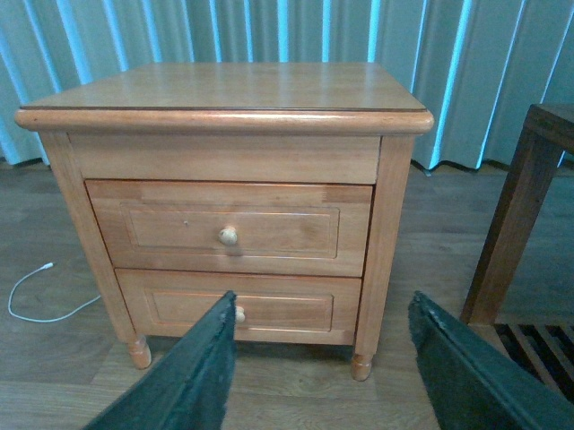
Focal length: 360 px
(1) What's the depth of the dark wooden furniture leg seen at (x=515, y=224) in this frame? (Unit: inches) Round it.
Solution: Around 22 in.
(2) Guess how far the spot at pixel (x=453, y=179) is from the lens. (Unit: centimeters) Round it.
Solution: Around 136 cm.
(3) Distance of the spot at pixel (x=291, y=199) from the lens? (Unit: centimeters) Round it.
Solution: Around 45 cm.
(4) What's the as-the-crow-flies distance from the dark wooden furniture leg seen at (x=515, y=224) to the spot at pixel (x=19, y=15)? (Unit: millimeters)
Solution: Around 1577 mm.
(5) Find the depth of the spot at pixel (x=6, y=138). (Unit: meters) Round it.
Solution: Around 1.49 m.
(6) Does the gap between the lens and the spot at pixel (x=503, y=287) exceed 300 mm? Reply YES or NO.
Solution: YES.
